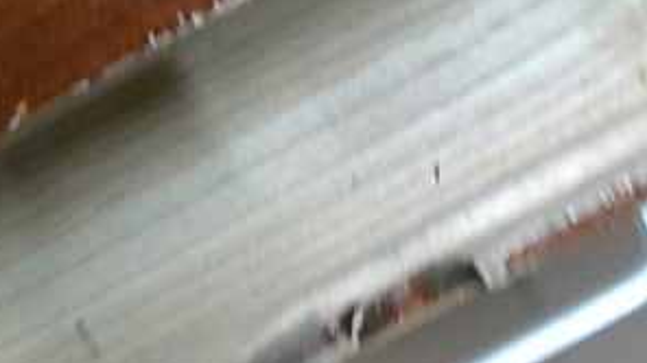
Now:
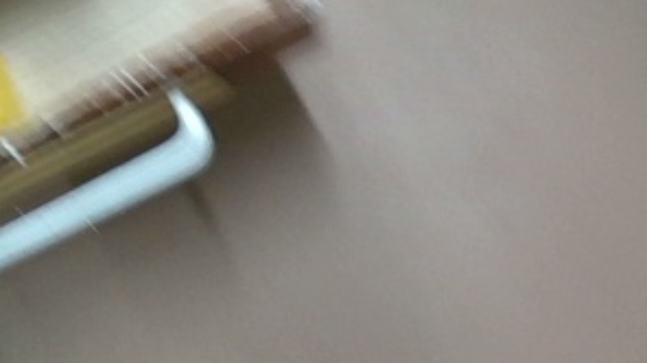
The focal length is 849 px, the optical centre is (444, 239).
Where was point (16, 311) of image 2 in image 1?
out of view
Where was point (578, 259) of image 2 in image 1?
out of view
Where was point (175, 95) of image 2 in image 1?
out of view
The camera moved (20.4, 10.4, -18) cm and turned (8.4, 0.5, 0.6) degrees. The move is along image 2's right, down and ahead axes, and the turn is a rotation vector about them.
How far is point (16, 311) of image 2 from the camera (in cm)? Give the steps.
Match in image 1: out of view, so can't triangulate
Estimated depth ~ 57.1 cm
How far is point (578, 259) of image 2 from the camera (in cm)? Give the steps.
Match in image 1: out of view, so can't triangulate
Estimated depth ~ 60.0 cm
